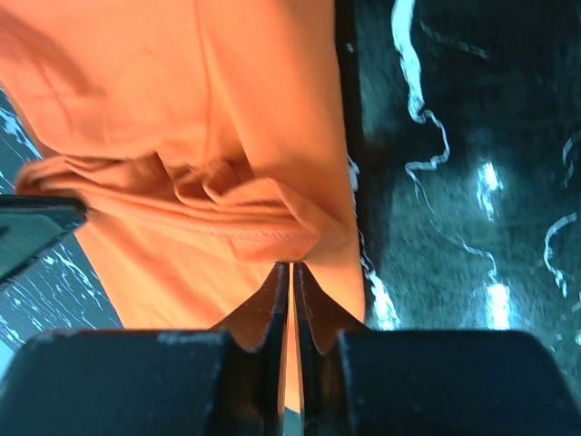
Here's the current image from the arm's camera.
**Question:** How far do you reckon the surface at (x=422, y=235) is from the surface at (x=111, y=217)? (in centimeters) Digits only.
**Answer:** 18.3

**Question:** What is the distance between the camera and the surface at (x=422, y=48)? (in centimeters) Digits only.
**Answer:** 11.8

**Question:** Calculate the distance from the surface at (x=357, y=172) to the surface at (x=337, y=24). (in centimeters) Digits only.
**Answer:** 5.8

**Question:** From the camera, how far is the surface at (x=422, y=235)? (in centimeters) Digits only.
**Answer:** 16.0

**Question:** The surface at (x=111, y=217): how much farther than the surface at (x=384, y=408)? (in centimeters) Digits only.
**Answer:** 19.2

**Question:** How far off is the surface at (x=337, y=24) from whoever took this picture? (in centimeters) Digits only.
**Answer:** 12.4

**Question:** From the surface at (x=384, y=408), how far is the surface at (x=488, y=133)? (in centimeters) Digits only.
**Answer:** 12.2

